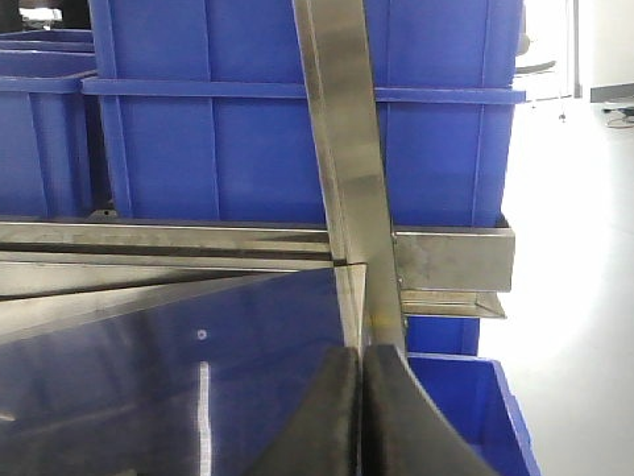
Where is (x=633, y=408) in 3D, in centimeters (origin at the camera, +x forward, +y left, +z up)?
(164.1, -79.7, -42.9)

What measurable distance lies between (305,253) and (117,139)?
0.248m

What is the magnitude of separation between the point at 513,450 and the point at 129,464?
834 millimetres

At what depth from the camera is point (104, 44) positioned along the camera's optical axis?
72.5 cm

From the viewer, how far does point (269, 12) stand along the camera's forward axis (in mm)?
693

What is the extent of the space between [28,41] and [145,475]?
0.919m

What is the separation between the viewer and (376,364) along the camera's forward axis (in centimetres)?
11.0

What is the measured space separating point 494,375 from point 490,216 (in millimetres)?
565

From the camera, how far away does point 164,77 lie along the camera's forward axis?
73.0 centimetres

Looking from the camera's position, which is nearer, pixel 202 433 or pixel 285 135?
pixel 202 433

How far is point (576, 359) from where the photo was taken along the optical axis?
6.144 feet

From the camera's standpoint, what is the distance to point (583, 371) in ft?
5.952

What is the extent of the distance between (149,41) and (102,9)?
5.5cm

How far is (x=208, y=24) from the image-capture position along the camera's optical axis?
0.705 m

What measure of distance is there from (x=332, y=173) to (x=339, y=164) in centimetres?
1.2

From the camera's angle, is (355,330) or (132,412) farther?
(355,330)

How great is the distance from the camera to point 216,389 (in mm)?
489

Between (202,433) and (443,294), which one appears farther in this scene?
(443,294)

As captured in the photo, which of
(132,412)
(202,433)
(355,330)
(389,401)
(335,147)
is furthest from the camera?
(335,147)

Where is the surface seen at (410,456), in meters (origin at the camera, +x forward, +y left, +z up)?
(0.082, -0.012, -0.027)

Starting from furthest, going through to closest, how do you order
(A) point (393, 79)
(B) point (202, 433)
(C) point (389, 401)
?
(A) point (393, 79)
(B) point (202, 433)
(C) point (389, 401)

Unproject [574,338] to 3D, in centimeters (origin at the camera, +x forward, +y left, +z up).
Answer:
(197.9, -78.1, -30.5)

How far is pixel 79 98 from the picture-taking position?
0.770 metres
